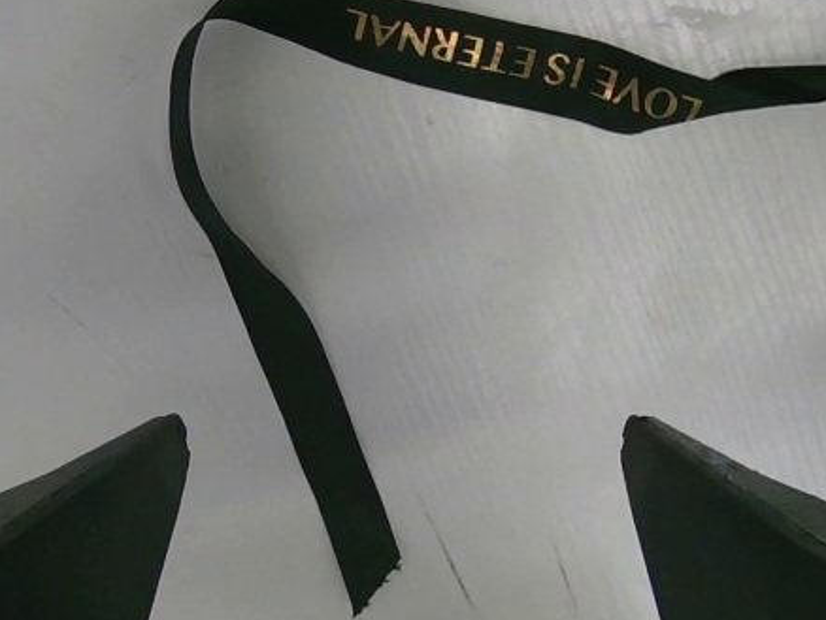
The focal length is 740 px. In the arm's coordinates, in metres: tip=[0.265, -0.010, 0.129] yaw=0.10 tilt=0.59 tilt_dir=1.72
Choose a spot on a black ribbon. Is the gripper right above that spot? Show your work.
Black ribbon: pixel (483, 57)
Where the gripper would land: (416, 298)
Offset right in the image ≈ 0.021 m
Offset up in the image ≈ 0.079 m
Image right, in the arm's axes = (cos(yaw), sin(yaw)) = (cos(0.10), sin(0.10)) = (0.995, 0.100)
Image up, in the arm's axes = (-sin(yaw), cos(yaw)) = (-0.100, 0.995)
Move = offset right × image right + offset up × image up = 0.021 × (0.995, 0.100) + 0.079 × (-0.100, 0.995) = (0.013, 0.081) m
New position = tip + move = (0.265, -0.010) + (0.013, 0.081) = (0.278, 0.071) m
Length of the move = √(0.013² + 0.081²) = 0.082 m
Lined up (within 0.02 m)? 0.082 ≥ 0.02, so no
